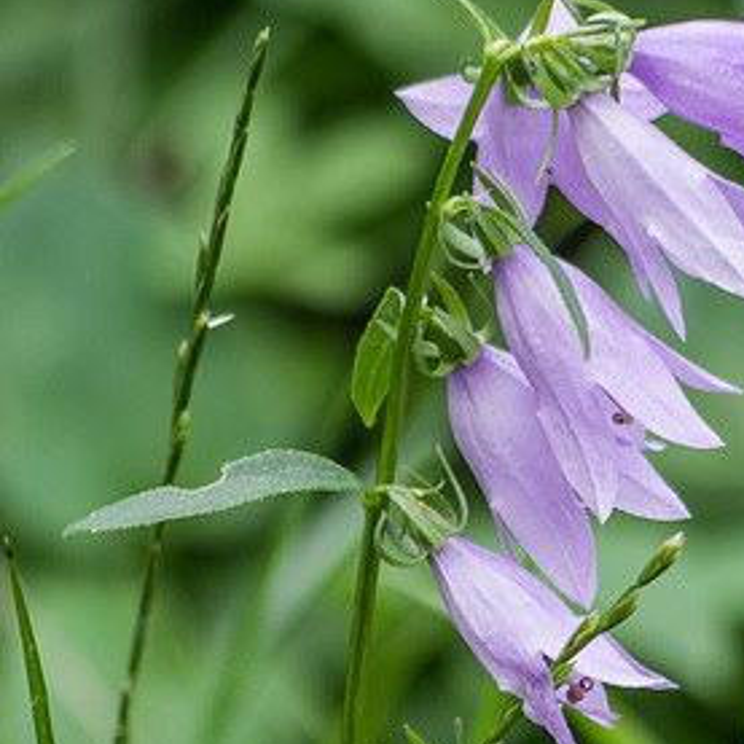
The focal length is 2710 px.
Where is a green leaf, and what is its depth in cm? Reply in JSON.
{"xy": [224, 490], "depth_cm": 26.7}
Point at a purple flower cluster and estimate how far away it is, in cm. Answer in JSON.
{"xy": [584, 468], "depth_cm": 27.8}
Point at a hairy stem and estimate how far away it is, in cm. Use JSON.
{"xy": [355, 734], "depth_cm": 28.3}
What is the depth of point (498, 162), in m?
0.285
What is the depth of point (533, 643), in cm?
28.0
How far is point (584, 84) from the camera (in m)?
0.276
